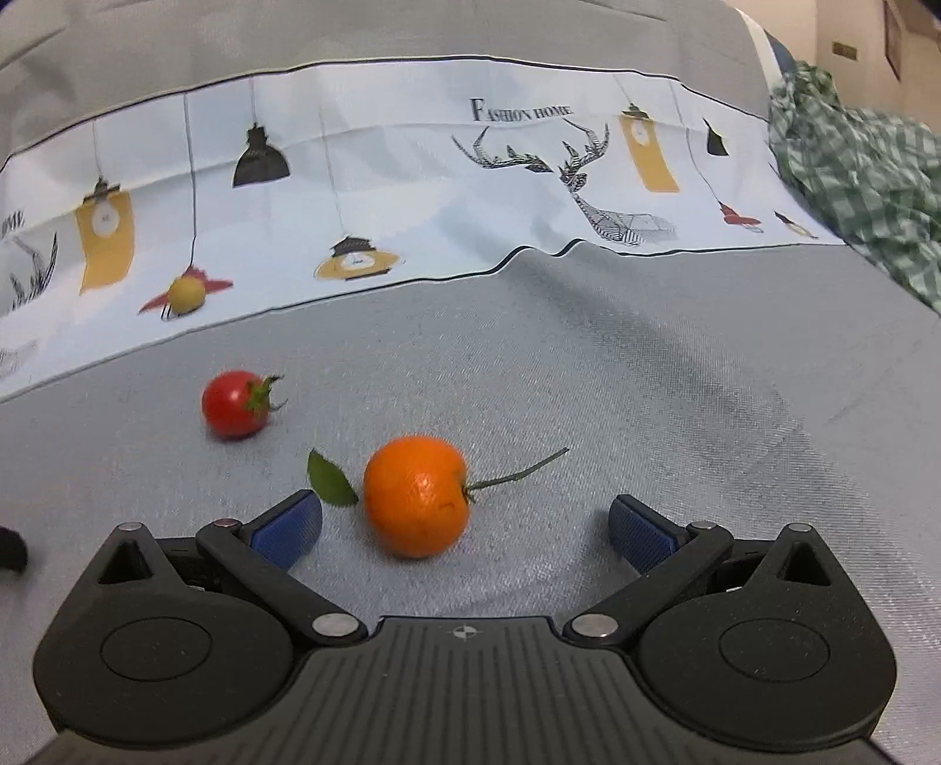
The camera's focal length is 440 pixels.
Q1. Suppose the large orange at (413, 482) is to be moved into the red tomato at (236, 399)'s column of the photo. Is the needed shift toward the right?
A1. No

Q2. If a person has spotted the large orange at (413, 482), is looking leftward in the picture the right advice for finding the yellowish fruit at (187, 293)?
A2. Yes

